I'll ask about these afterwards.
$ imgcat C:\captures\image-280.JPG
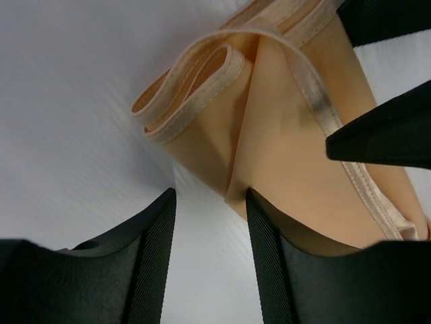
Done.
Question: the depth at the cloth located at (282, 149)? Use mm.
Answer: It's roughly 128 mm from the lens.

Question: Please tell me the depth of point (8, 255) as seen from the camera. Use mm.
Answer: Its depth is about 34 mm.

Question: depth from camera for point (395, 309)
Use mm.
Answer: I'd say 36 mm.

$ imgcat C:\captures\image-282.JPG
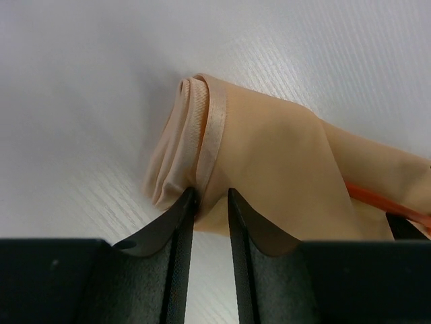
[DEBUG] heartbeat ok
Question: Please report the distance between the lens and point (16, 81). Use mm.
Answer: Estimated at 133 mm.

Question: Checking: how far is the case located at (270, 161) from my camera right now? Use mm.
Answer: The depth is 156 mm.

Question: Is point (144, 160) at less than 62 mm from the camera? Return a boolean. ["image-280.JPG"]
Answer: False

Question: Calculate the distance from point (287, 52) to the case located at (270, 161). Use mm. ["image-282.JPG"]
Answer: approx 66 mm

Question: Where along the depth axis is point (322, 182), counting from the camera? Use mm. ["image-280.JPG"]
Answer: The camera is 141 mm from point (322, 182).

